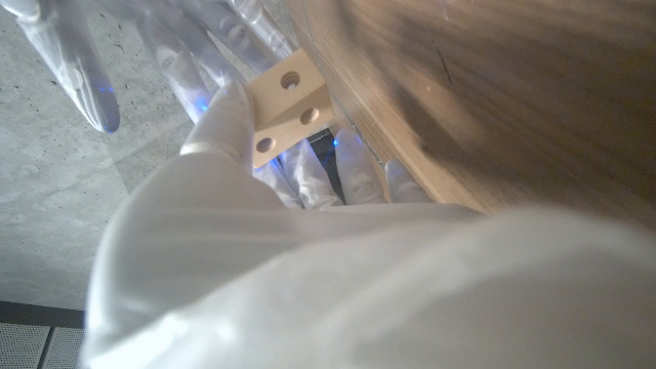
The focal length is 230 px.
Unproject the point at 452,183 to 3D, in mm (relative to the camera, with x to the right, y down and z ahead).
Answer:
(103, -5, 182)

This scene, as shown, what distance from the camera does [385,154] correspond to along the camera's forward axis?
0.314 m

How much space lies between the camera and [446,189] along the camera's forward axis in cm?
19.4

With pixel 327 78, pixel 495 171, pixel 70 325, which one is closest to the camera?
pixel 495 171

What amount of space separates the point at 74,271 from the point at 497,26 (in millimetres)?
1428

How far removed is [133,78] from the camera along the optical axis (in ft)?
1.911

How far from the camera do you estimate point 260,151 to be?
127mm

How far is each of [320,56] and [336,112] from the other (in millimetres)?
115

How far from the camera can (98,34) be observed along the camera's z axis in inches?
20.02

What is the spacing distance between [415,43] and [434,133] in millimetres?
61

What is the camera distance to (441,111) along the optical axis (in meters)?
0.158

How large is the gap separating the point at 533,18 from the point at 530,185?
0.224 feet

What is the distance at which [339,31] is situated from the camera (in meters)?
0.284

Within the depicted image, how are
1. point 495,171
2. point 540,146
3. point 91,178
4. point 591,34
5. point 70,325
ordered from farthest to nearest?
point 70,325, point 91,178, point 495,171, point 540,146, point 591,34

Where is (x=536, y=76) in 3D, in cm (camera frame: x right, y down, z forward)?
(8.4, -4.1, 8.9)

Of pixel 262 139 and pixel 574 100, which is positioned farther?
pixel 262 139

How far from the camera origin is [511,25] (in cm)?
9.0

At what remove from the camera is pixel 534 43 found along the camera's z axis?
0.085 meters

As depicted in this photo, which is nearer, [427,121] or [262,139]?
[262,139]

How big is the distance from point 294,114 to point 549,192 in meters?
0.126

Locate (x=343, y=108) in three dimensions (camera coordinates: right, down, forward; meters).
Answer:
(0.040, -0.146, 0.440)

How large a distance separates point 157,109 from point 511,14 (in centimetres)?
79.3

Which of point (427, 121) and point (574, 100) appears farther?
point (427, 121)
